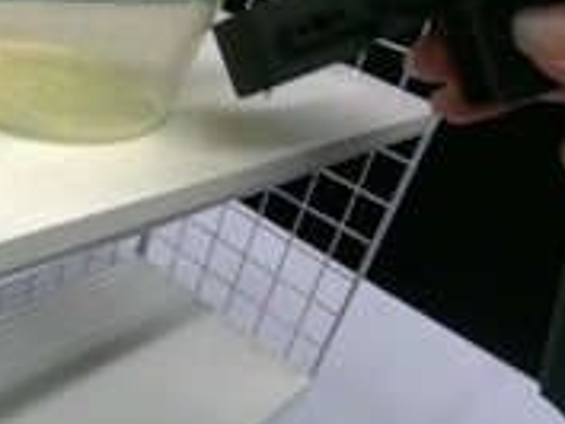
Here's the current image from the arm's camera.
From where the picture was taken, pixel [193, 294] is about 48.0 centimeters away.
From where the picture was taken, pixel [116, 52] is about 18.5 centimeters away.
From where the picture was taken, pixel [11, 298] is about 40.7 centimeters away.
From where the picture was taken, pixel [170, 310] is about 45.4 centimeters away.
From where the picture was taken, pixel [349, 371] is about 49.1 centimeters away.
